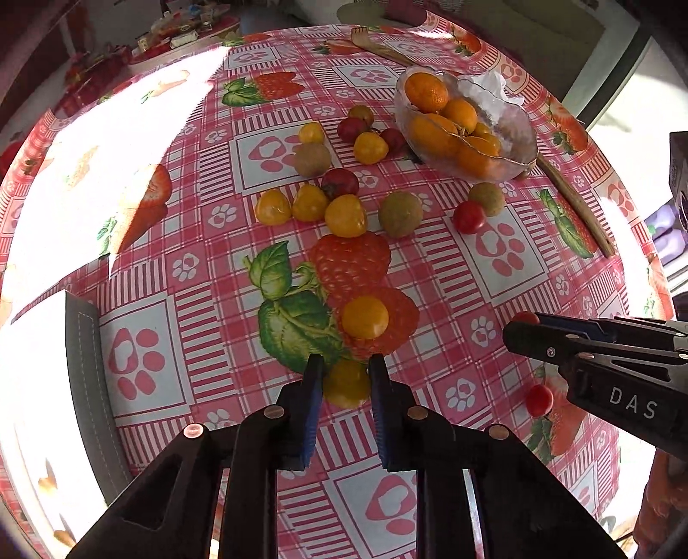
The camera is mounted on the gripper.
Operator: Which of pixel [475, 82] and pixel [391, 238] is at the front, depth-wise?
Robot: pixel [391, 238]
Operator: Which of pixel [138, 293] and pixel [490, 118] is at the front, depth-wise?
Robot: pixel [138, 293]
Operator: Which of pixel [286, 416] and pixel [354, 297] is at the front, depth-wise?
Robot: pixel [286, 416]
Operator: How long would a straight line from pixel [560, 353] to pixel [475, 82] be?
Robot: about 11 inches
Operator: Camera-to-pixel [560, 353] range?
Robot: about 3 inches
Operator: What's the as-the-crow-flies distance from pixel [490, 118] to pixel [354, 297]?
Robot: about 9 inches
